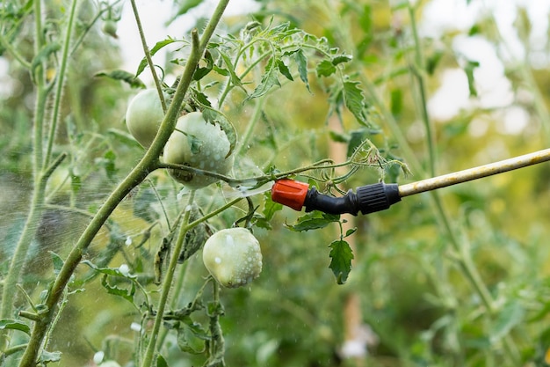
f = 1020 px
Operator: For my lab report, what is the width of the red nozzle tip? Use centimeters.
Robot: 2.3 cm
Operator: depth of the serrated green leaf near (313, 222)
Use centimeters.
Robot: 88.9 cm
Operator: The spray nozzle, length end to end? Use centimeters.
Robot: 11.1 cm
